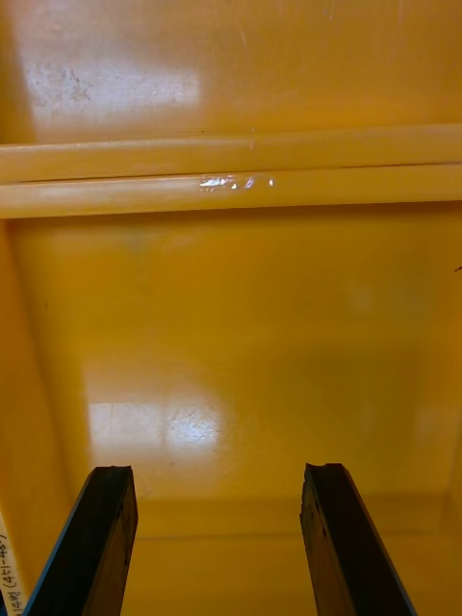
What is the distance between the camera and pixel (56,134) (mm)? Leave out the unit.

214

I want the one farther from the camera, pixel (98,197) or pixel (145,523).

pixel (145,523)

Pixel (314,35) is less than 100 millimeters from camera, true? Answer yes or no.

No

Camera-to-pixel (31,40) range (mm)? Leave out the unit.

199

